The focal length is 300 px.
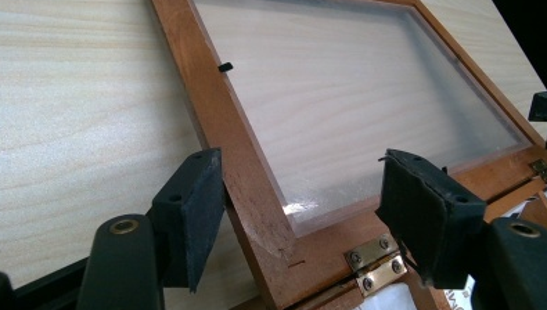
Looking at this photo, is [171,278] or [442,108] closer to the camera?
[171,278]

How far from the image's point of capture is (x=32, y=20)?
0.135m

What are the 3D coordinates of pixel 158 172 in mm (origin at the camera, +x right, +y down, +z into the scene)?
(-52, 8, 136)

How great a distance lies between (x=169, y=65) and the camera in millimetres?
158

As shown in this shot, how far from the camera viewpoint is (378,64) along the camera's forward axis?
247mm

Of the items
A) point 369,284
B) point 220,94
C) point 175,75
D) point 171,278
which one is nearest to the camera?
point 171,278

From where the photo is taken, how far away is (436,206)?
0.233 feet

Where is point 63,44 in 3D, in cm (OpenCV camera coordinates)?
(-9.6, -5.0, 13.8)

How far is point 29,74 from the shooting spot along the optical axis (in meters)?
0.127

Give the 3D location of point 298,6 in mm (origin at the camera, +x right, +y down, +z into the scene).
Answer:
(19, -112, 227)

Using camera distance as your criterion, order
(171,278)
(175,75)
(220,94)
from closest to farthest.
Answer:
1. (171,278)
2. (220,94)
3. (175,75)

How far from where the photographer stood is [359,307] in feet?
0.345

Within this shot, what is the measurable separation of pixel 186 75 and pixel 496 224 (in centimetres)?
11.4

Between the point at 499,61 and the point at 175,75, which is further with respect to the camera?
the point at 499,61

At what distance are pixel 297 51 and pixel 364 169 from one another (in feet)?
0.302

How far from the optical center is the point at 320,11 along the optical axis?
23.8 cm

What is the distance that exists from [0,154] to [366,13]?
0.273m

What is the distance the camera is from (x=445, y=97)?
0.278 metres

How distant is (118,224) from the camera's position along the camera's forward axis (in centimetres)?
6.6

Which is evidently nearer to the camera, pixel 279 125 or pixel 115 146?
pixel 115 146

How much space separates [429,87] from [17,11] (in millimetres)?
290

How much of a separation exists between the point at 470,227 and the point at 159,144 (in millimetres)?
124

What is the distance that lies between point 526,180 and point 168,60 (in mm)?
228
